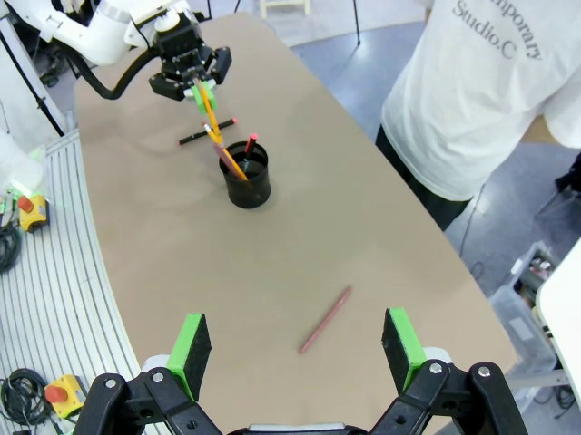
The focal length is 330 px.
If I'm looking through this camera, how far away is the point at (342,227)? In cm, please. 59.6 centimeters.
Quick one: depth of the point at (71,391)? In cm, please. 51.7 centimeters.
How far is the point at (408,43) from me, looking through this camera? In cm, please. 236.1 centimeters.
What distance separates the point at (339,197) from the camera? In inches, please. 24.5 inches.
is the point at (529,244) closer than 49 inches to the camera No.
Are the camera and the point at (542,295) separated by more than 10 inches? Yes.
